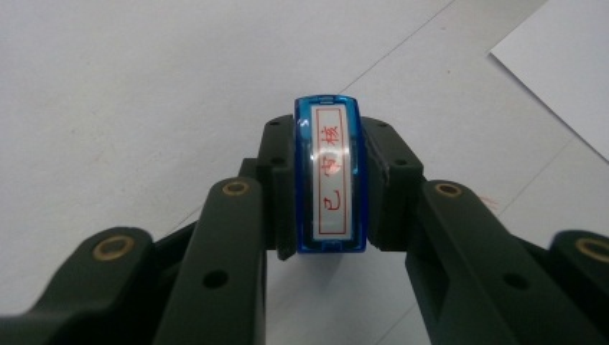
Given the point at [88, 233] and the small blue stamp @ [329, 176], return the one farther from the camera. point at [88, 233]
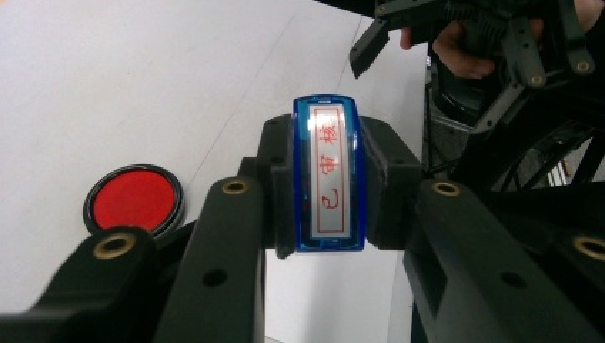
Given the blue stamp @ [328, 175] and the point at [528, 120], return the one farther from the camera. point at [528, 120]
